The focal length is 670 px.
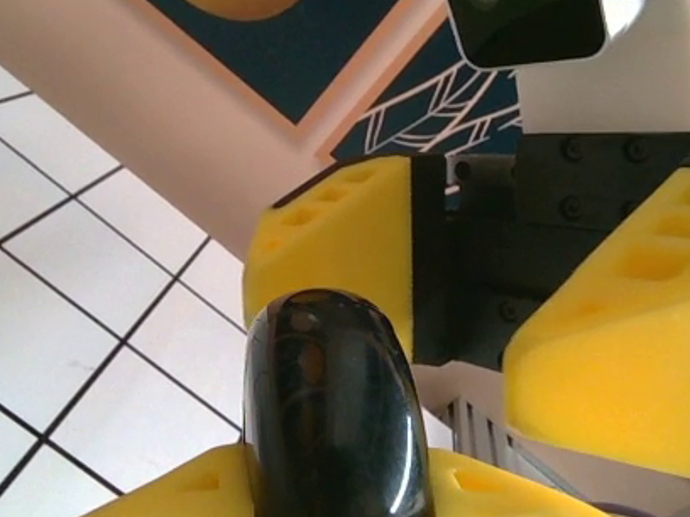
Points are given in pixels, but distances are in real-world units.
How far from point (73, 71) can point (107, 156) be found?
120mm

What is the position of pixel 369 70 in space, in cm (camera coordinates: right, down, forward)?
(2.3, -17.4, 61.6)

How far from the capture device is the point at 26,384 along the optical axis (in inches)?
14.05

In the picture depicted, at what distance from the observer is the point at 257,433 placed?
0.074m

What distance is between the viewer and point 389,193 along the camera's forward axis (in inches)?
6.89

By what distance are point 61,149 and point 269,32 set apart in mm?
214

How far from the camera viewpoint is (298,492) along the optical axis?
0.219ft

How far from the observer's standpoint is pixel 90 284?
0.450 m

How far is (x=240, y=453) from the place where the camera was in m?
0.086

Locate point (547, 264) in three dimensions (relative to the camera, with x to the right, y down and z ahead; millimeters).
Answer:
(54, 2, 181)

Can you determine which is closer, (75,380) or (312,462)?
(312,462)

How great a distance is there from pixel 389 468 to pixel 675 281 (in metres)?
0.057

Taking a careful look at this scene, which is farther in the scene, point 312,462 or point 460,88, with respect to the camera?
point 460,88

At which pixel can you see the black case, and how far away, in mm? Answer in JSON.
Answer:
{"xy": [337, 458], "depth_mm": 68}

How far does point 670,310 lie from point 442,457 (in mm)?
39

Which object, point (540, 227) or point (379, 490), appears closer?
point (379, 490)

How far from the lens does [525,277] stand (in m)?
0.186

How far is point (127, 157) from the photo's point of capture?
66.5cm
